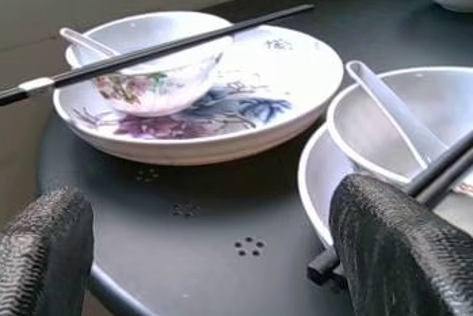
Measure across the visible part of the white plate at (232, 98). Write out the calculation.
Actual size ≈ 19.2 cm
Edge pixels: (88, 143), (342, 64)
Size in the image = √((342 − 88)² + (143 − 64)²) = 266 px
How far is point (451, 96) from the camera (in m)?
0.318
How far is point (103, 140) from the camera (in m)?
0.359
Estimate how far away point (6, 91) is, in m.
0.368
